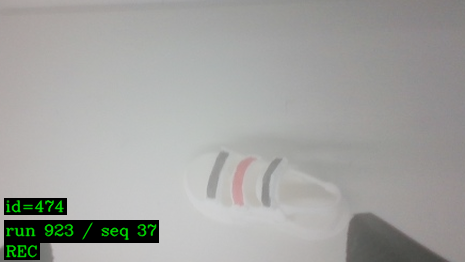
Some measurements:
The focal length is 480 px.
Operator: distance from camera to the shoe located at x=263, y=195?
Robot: about 35.5 centimetres
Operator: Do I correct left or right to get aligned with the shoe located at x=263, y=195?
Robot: right
